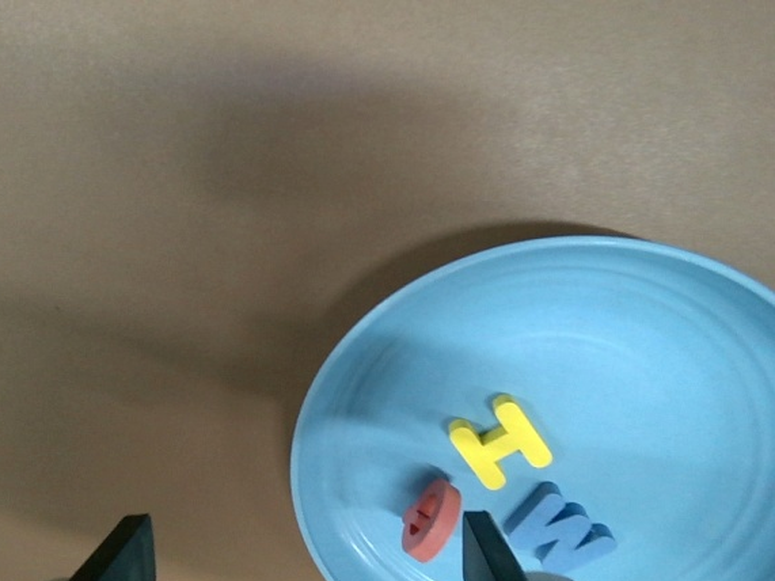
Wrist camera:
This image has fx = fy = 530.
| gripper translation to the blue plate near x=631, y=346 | Right by 11cm, up by 5cm and forward by 3cm |
